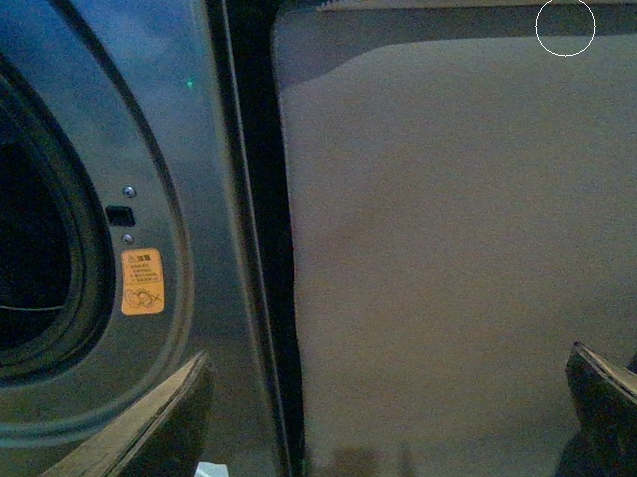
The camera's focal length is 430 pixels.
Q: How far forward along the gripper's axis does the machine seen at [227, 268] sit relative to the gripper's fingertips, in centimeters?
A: 19.6 cm.
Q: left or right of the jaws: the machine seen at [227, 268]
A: Left.
